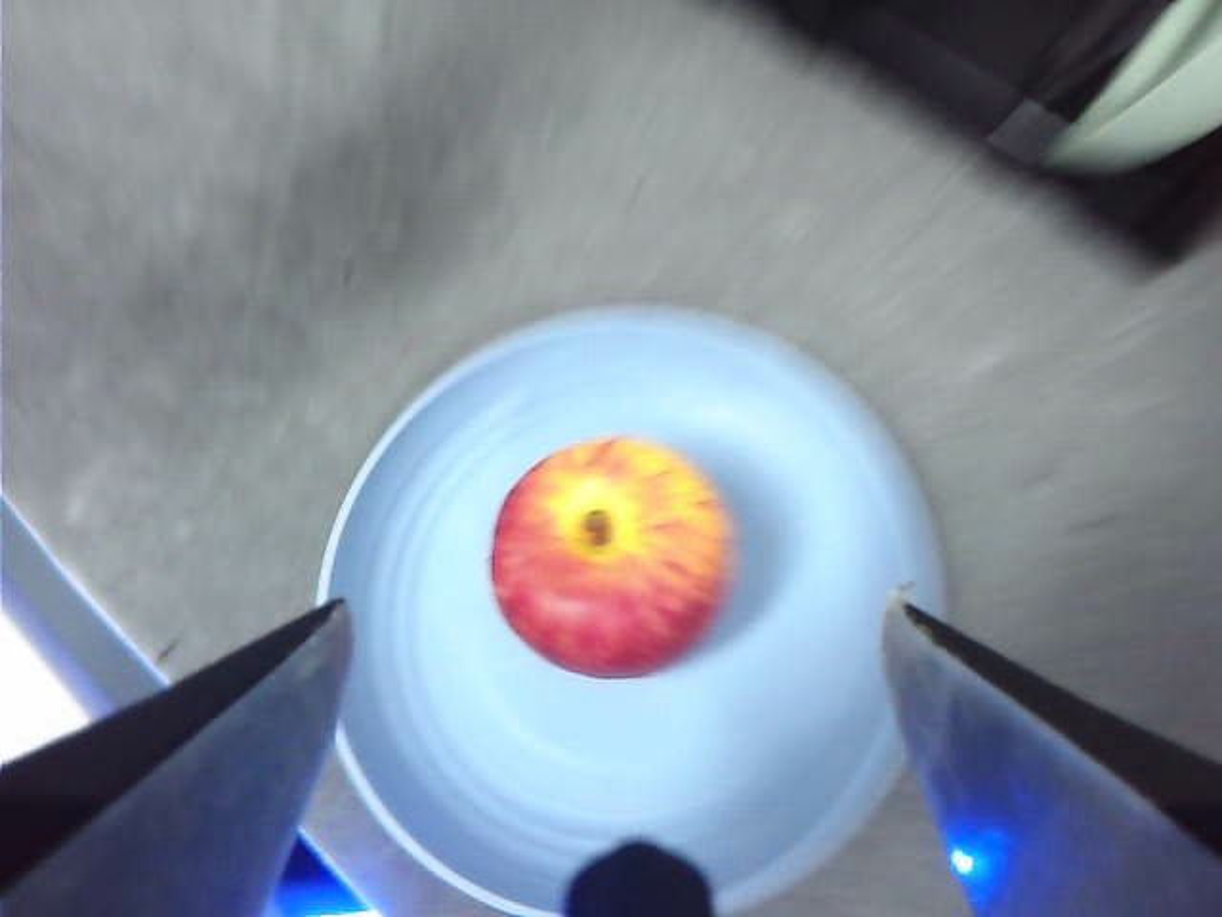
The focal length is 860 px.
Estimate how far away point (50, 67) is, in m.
0.406
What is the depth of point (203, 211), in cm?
37.4
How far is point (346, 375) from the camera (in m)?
0.344
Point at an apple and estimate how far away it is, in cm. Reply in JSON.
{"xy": [611, 554], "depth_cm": 23.9}
